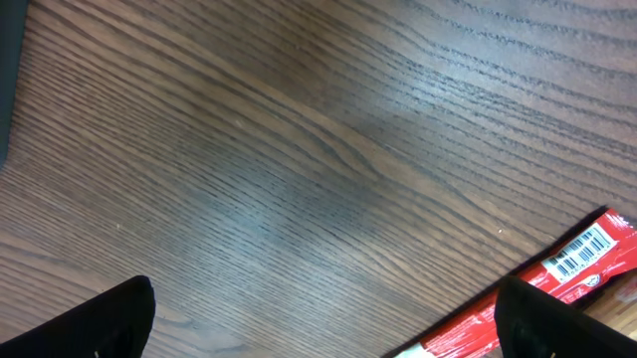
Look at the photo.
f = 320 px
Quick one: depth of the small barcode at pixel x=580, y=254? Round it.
It's about 6 in away.

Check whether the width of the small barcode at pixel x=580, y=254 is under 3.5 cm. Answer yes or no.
yes

